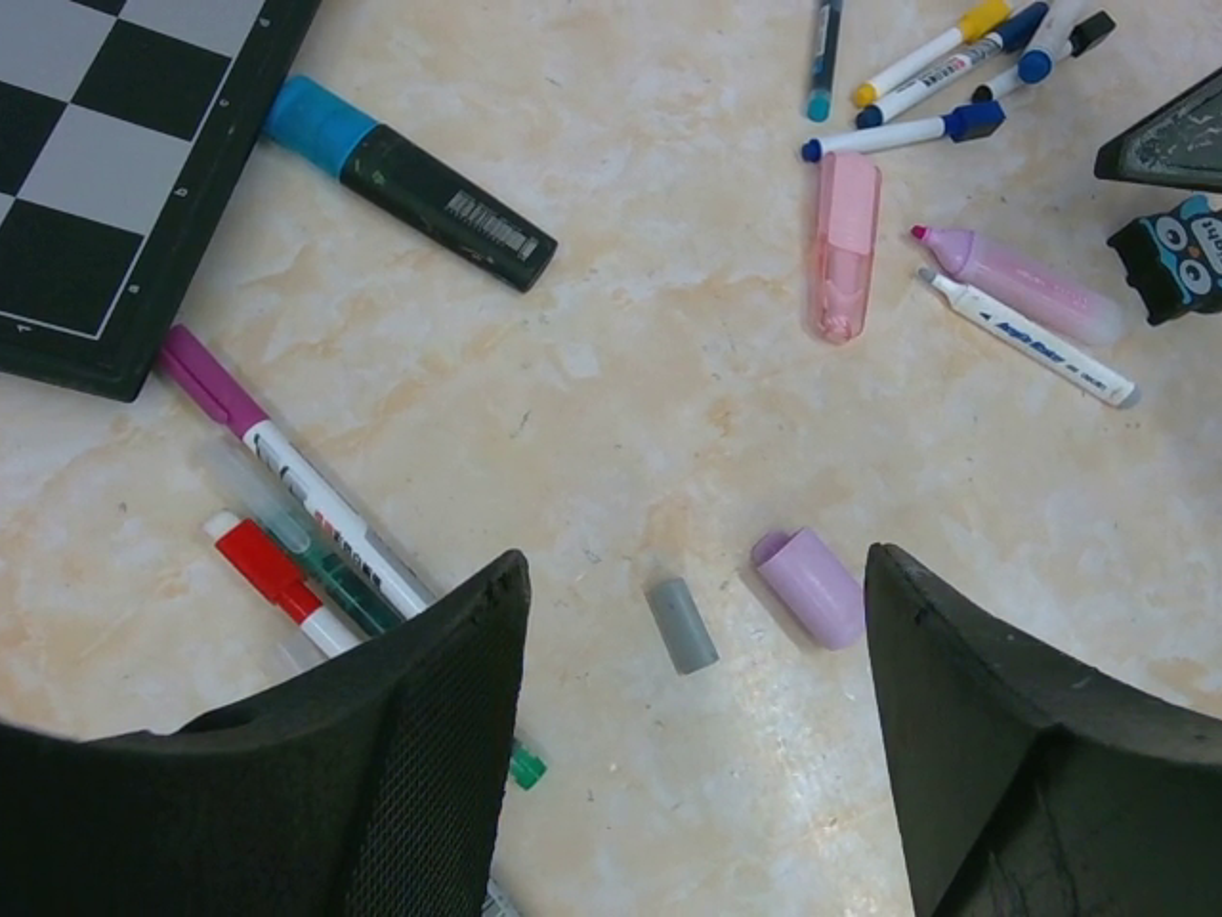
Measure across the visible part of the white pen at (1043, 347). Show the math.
Actual size: about 11.2 cm
Edges: (918, 271), (1135, 403)
Size in pixels = sqrt((1135 - 918)^2 + (403 - 271)^2) = 254 px
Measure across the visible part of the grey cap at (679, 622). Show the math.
Actual size: about 3.0 cm
Edges: (663, 583), (700, 669)
Size in pixels = sqrt((700 - 663)^2 + (669 - 583)^2) = 94 px
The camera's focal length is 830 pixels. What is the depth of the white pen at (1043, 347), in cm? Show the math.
Distance from the camera = focal length * actual size / size in pixels = 830 * 11.2 / 254 = 36.6 cm
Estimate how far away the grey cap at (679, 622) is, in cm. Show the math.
Distance from the camera = focal length * actual size / size in pixels = 830 * 3.0 / 94 = 26.5 cm
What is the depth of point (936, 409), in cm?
33.6
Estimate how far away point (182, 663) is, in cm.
23.6
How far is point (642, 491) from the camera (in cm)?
29.0
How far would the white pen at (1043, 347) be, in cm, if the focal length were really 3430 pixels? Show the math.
Distance from the camera = focal length * actual size / size in pixels = 3430 * 11.2 / 254 = 151.2 cm
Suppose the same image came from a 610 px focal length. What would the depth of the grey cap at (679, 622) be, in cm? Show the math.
Distance from the camera = focal length * actual size / size in pixels = 610 * 3.0 / 94 = 19.5 cm
